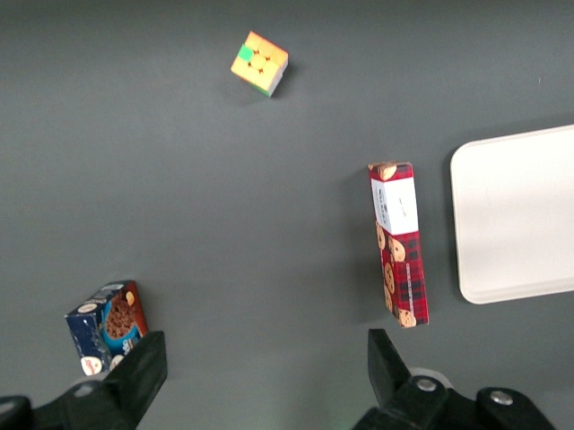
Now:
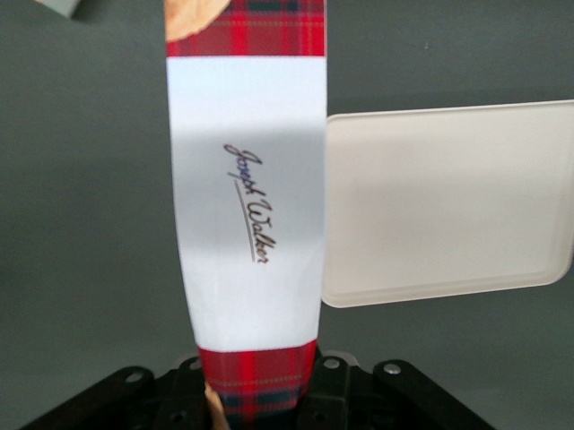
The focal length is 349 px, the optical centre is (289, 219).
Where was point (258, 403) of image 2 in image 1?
moved
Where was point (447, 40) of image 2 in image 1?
[558, 74]
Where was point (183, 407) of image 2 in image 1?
on the gripper
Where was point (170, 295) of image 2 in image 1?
[336, 300]
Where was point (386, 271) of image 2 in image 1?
[518, 269]
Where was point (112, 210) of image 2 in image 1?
[292, 233]
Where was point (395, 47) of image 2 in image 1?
[513, 85]
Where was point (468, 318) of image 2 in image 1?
out of view
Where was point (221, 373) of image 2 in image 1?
on the gripper
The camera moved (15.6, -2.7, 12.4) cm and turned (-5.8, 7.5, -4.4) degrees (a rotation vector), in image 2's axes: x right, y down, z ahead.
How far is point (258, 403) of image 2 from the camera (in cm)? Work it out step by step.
Same point in image 1: it moved, so can't triangulate
Depth: about 10.2 cm
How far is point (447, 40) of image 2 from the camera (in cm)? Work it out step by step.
Same point in image 1: (558, 74)
Lens distortion: small
With the camera's turn undone = (558, 74) rotated by (5.8, -7.5, 4.4) degrees = (512, 65)
Parallax in x = 512 - 447 = 65 px
Pixels from centre = 512 - 289 = 223 px
Depth = (focal length * move right - pixels from centre * move ahead) / parallax = (349 * 15.6 - 223 * 12.4) / 65 = (5444.4 - 2765.2) / 65 = 2679.2 / 65 = 41.2 cm
